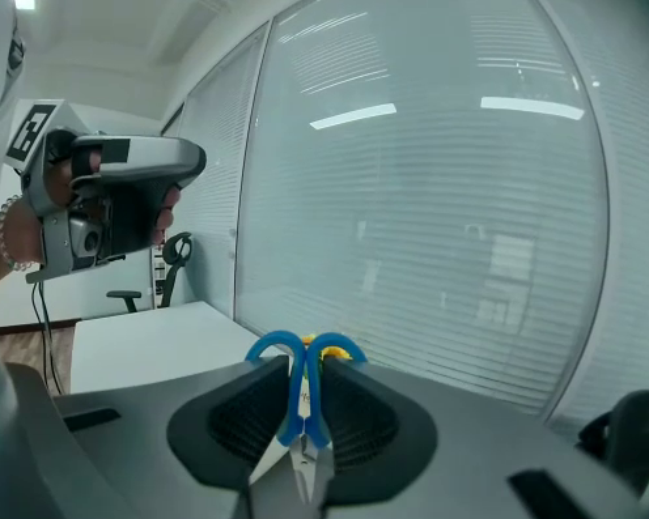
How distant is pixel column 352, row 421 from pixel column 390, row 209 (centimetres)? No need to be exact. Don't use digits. forty-five centimetres
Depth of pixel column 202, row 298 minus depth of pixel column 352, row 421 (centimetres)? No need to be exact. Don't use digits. eighty-eight centimetres
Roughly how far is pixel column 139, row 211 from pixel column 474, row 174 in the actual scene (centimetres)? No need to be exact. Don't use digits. fifty-three centimetres
